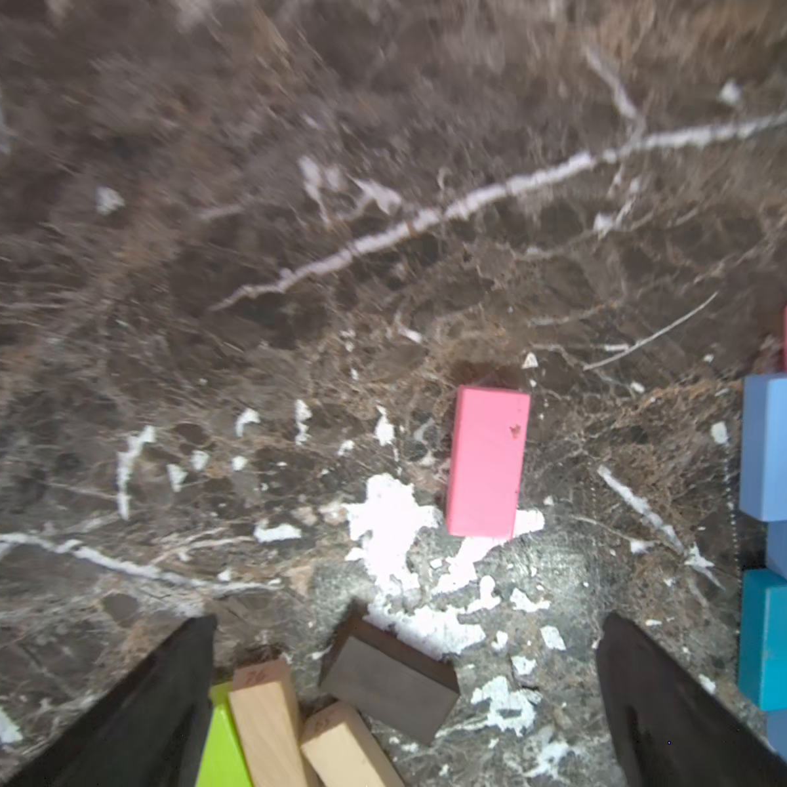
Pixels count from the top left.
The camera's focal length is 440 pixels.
approx. length of the pink block at x=489, y=435 = 6.0 cm.
the pink block at x=489, y=435 est. width = 3.0 cm.
est. length of the dark brown block at x=402, y=686 = 6.0 cm.
line length the pink block at x=489, y=435 to the dark brown block at x=402, y=686 = 11.5 cm.
depth reading for the pink block at x=489, y=435 = 18.6 cm.
